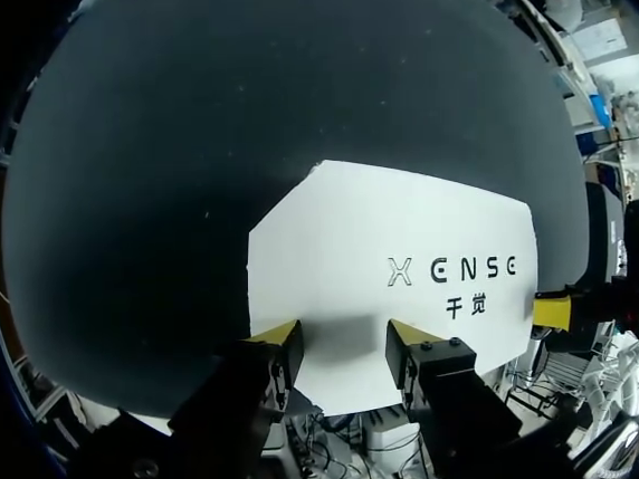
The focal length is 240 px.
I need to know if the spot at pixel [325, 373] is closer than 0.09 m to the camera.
no

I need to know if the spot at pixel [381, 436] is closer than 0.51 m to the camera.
no

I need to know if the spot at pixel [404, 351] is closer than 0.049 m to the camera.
no

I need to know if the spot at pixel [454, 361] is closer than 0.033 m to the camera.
no

